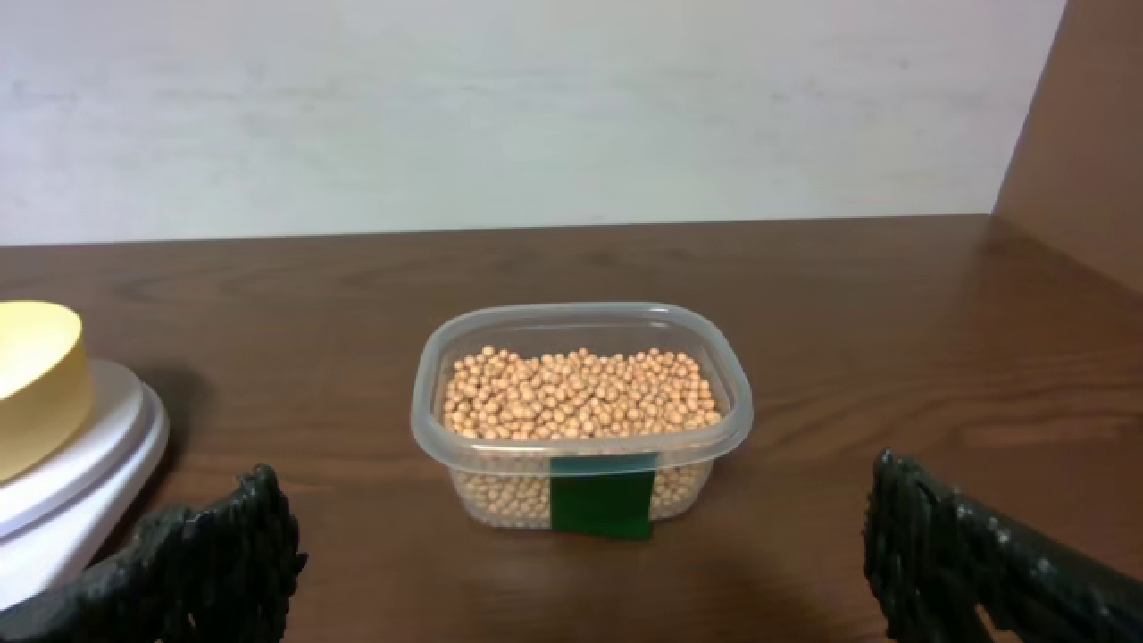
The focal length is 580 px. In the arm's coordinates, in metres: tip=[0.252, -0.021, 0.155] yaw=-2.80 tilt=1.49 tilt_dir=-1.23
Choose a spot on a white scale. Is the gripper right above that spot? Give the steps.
White scale: pixel (65, 501)
Going straight down, the gripper lands: below the picture
Error right in the picture ≈ -0.236 m
Error up in the picture ≈ 0.123 m
Picture right, in the arm's axes = (cos(yaw), sin(yaw)) = (cos(-2.80), sin(-2.80)) = (-0.942, -0.335)
Picture up, in the arm's axes = (-sin(yaw), cos(yaw)) = (0.335, -0.942)
Move = error right × picture right + error up × picture up = -0.236 × (-0.942, -0.335) + 0.123 × (0.335, -0.942) = (0.264, -0.037) m
New position = tip + move = (0.252, -0.021) + (0.264, -0.037) = (0.516, -0.058) m
Distance to move = √(0.264² + (-0.037)²) = 0.267 m
Lined up (within 0.02 m)? 0.267 ≥ 0.02, so no
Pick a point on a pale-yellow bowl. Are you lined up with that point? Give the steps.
Pale-yellow bowl: pixel (45, 383)
Going straight down, the gripper lands: below the picture
Error right in the picture ≈ -0.241 m
Error up in the picture ≈ 0.147 m
Picture right, in the arm's axes = (cos(yaw), sin(yaw)) = (cos(-2.80), sin(-2.80)) = (-0.942, -0.335)
Picture up, in the arm's axes = (-sin(yaw), cos(yaw)) = (0.335, -0.942)
Move = error right × picture right + error up × picture up = -0.241 × (-0.942, -0.335) + 0.147 × (0.335, -0.942) = (0.276, -0.058) m
New position = tip + move = (0.252, -0.021) + (0.276, -0.058) = (0.528, -0.079) m
Distance to move = √(0.276² + (-0.058)²) = 0.282 m
Lined up (within 0.02 m)? 0.282 ≥ 0.02, so no
